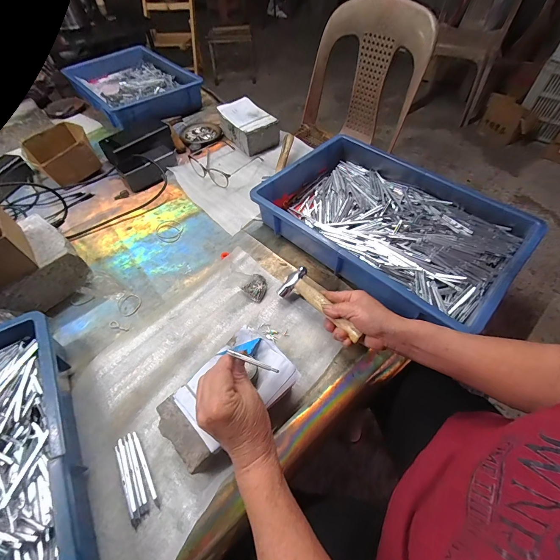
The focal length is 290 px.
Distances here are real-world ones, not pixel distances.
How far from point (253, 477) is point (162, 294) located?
33.5 cm

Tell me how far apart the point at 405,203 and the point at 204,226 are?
0.40 m

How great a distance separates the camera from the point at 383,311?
378 millimetres

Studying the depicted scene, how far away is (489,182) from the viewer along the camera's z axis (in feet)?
4.42

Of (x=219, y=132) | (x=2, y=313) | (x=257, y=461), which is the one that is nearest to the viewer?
(x=257, y=461)

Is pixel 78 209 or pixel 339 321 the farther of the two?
pixel 78 209

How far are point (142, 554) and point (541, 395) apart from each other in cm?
44.8

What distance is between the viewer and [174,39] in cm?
185.7

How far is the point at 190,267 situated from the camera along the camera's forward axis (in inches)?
21.30

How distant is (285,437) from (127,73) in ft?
3.85

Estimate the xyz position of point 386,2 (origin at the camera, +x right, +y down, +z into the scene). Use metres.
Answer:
(0.264, -0.685, 0.720)

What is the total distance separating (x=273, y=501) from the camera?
0.26 metres

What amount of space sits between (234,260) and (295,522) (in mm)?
392

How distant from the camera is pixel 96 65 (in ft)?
3.05

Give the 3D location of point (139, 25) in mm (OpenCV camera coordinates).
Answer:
(-835, -1511, 1732)

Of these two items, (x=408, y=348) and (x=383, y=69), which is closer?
(x=408, y=348)

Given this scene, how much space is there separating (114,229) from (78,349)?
0.837ft

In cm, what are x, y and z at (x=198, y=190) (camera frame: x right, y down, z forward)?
(-18.3, -20.1, 65.9)

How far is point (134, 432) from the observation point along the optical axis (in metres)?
0.38

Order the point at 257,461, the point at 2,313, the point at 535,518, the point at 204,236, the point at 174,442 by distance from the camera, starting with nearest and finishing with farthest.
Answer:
the point at 535,518 → the point at 257,461 → the point at 174,442 → the point at 2,313 → the point at 204,236

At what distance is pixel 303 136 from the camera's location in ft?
3.37

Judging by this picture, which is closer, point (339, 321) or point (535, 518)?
point (535, 518)

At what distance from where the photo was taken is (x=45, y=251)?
46.1 cm
